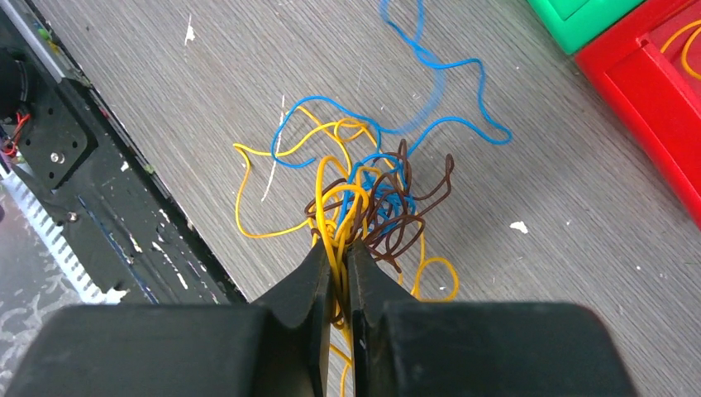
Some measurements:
How far away does the black rail at column 91, row 198 sit from the point where this was shot?
A: 61 cm B: 32 cm
B
Find the depth of the point at column 610, row 78.
A: 17 cm B: 9 cm C: 5 cm D: 3 cm
A
Estimate depth: the point at column 589, row 231.
A: 44 cm B: 15 cm C: 30 cm D: 21 cm
D
Which is closer to the camera if you compare the point at column 535, row 322 and the point at column 30, row 332?
A: the point at column 30, row 332 B: the point at column 535, row 322
B
What's the range from the camera to the point at column 335, row 266?
A: 34 cm B: 12 cm C: 7 cm D: 20 cm
B
Estimate the camera's range to the point at column 499, row 201.
A: 11 cm B: 22 cm C: 45 cm D: 6 cm
B
Please tell me the depth of the point at column 611, row 138 as seen from the camera.
A: 15 cm B: 10 cm C: 21 cm
C
how far away is the black rail at column 91, row 198 from the point at column 611, row 138
A: 40 cm B: 63 cm
A
